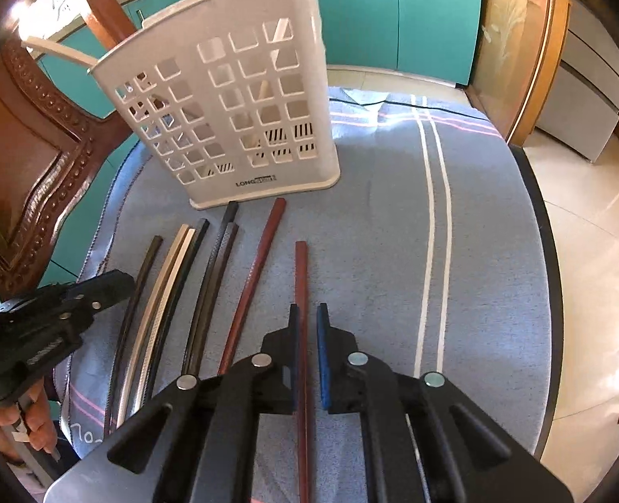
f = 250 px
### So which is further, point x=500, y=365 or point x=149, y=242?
point x=149, y=242

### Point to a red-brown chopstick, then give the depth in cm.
x=301, y=269, 15 centimeters

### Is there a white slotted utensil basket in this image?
yes

